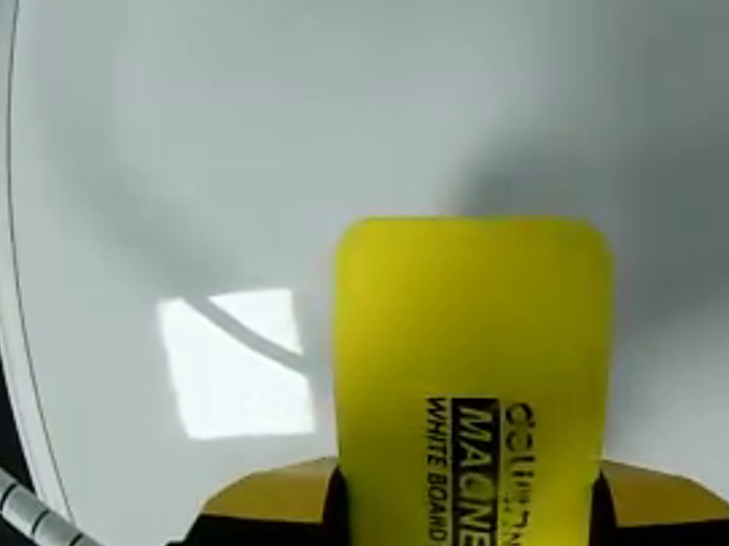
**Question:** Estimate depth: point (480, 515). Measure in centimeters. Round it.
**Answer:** It's about 9 centimeters away.

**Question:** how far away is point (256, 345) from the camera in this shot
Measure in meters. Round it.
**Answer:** Roughly 0.19 meters.

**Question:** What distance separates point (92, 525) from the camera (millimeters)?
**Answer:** Roughly 208 millimeters from the viewpoint.

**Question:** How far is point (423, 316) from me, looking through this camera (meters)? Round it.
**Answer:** Point (423, 316) sits about 0.09 meters away.

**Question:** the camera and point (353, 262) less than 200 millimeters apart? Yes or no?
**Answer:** Yes

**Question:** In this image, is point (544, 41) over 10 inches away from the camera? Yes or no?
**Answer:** No

